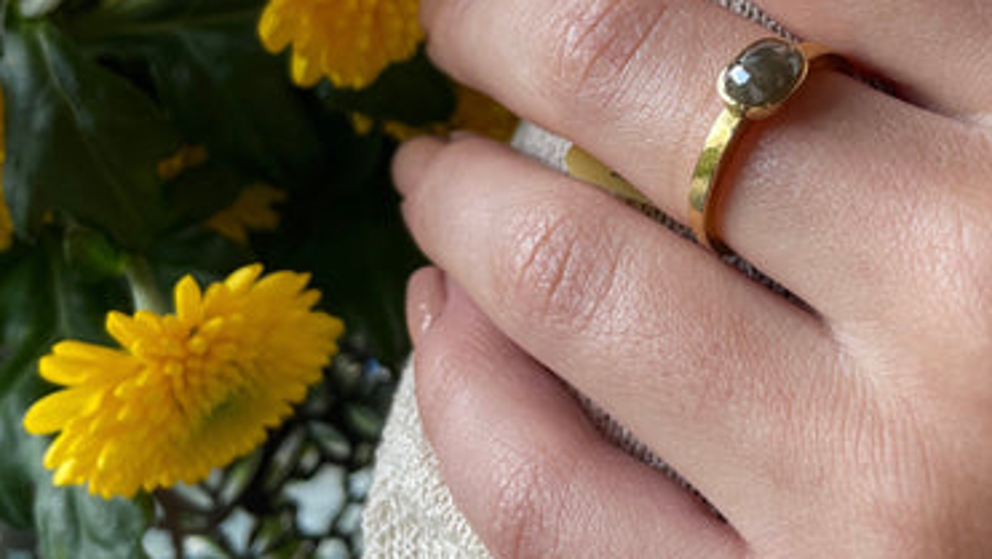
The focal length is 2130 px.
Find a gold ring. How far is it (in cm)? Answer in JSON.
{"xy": [744, 108], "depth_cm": 24.3}
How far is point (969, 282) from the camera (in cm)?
23.1
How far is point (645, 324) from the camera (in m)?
0.244
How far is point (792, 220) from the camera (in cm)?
24.1
